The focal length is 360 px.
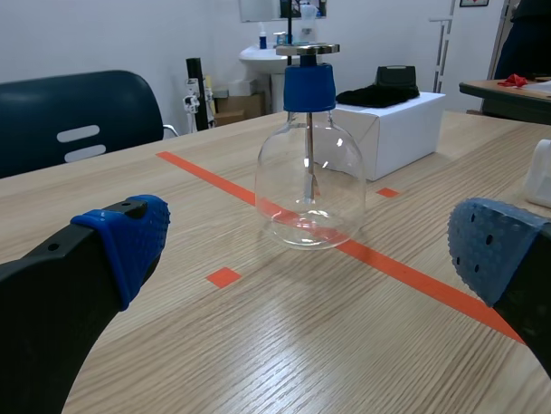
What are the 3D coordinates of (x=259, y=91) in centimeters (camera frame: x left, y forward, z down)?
(11.8, 258.1, -82.8)

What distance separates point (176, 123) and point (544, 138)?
2020mm

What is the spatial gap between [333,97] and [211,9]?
2.50 meters

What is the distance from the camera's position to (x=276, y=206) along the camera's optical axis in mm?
276

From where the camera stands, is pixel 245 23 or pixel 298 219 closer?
pixel 298 219

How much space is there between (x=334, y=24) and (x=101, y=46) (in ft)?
4.84

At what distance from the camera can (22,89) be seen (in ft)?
2.37

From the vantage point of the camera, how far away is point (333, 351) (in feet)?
0.68

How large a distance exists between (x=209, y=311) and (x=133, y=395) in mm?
69

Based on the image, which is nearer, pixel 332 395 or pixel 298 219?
pixel 332 395

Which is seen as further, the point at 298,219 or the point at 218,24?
the point at 218,24

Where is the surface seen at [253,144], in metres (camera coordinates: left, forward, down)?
(0.035, 0.571, -0.099)

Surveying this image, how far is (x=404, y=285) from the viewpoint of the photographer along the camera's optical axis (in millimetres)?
255

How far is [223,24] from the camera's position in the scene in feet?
7.99

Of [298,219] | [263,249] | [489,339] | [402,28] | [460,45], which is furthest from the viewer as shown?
[402,28]

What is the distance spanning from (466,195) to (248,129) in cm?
39.5

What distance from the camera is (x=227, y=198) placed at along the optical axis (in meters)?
0.40

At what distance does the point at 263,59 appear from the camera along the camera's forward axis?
2.10 m

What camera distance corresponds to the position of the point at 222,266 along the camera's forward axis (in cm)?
28.4

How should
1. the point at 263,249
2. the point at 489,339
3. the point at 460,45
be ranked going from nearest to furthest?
the point at 489,339 < the point at 263,249 < the point at 460,45

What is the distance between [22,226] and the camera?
35.8 cm

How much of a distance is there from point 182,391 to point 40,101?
2.540ft

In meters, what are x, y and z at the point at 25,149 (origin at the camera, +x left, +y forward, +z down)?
(0.513, 0.725, -0.117)
